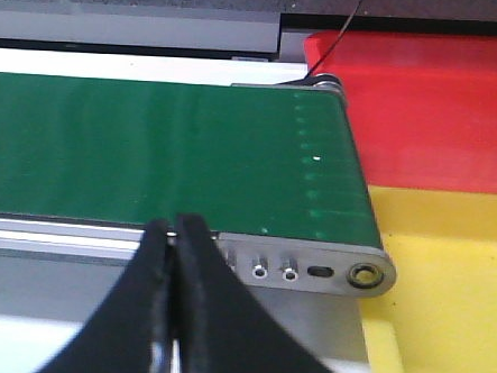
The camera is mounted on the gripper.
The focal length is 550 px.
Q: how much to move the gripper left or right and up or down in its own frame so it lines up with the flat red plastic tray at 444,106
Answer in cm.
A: 23.6 centimetres to the right / 9.8 centimetres down
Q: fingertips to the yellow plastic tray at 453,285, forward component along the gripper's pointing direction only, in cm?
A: around 16.5 centimetres
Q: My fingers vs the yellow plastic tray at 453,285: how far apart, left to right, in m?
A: 0.157 metres to the right
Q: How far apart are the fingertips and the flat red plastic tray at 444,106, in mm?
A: around 445 millimetres
